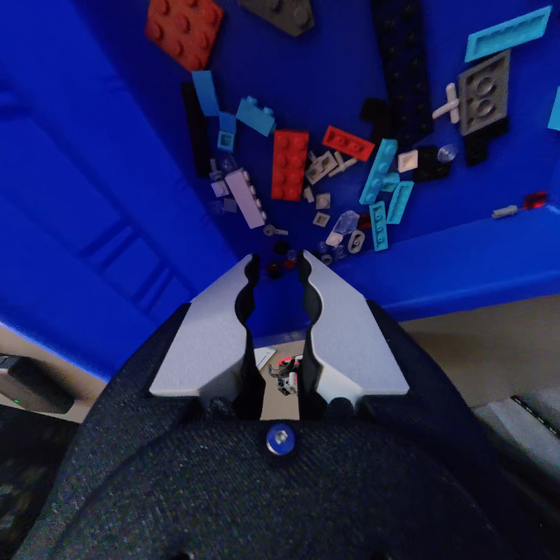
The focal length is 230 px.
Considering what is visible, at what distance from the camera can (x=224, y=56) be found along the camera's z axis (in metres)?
0.099

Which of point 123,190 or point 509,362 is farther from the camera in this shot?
point 509,362

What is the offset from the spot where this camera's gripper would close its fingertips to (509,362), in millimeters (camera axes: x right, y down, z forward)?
(232, 99, 85)

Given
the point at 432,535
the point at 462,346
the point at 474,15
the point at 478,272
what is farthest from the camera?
the point at 462,346

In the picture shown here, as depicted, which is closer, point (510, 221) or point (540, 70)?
point (540, 70)

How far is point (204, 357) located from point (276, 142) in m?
0.098

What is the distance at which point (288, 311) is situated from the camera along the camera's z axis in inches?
5.84

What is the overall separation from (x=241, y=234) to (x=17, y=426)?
3878 millimetres

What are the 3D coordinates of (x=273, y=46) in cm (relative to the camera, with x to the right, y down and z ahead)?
(-0.3, -9.6, 9.6)

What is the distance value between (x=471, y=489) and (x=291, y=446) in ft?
0.118

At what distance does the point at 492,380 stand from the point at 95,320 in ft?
1.194

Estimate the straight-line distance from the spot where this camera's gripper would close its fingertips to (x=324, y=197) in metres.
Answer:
0.044

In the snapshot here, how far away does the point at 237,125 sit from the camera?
4.53 inches

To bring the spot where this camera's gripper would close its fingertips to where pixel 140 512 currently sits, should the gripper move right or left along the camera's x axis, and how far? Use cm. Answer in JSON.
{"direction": "left", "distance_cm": 2.5}

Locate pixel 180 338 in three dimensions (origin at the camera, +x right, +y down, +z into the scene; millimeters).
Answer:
(-33, 20, 79)

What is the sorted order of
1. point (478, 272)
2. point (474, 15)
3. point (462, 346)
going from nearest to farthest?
point (474, 15) → point (478, 272) → point (462, 346)

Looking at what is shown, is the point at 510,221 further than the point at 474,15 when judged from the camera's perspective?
Yes

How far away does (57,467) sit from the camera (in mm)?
2333

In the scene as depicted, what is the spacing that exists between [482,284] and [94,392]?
0.464 metres

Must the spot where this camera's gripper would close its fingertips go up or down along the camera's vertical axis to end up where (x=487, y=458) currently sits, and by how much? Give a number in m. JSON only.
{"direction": "down", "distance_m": 0.055}

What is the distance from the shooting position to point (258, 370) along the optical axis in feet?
0.880

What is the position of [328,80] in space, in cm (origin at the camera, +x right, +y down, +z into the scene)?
(2.1, -8.6, 10.2)

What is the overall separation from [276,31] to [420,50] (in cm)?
5.6

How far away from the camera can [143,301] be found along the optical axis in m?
0.097

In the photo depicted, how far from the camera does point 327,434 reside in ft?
0.167

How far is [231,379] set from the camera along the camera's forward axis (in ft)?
0.226

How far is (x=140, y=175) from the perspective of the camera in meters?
0.106
